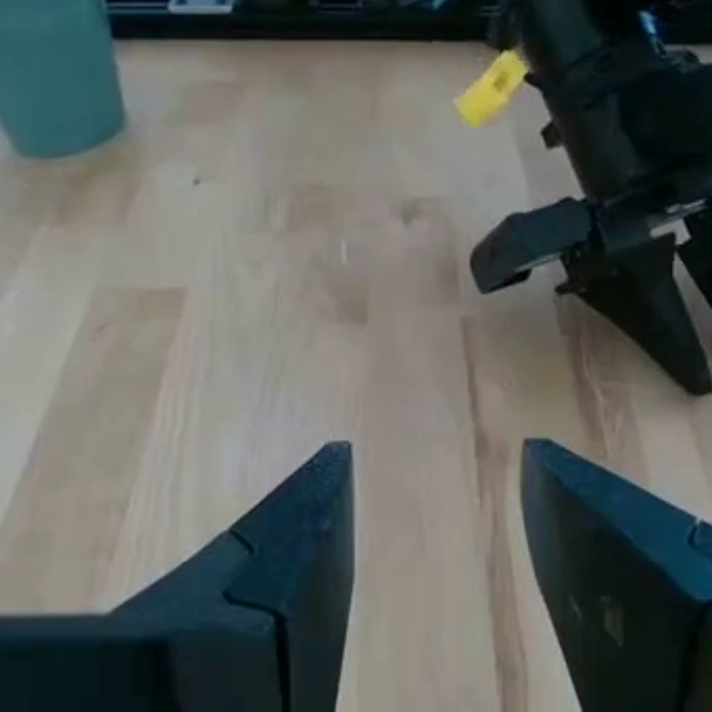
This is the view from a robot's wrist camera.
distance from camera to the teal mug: 36 centimeters
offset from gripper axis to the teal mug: Left: 20 centimeters; up: 10 centimeters
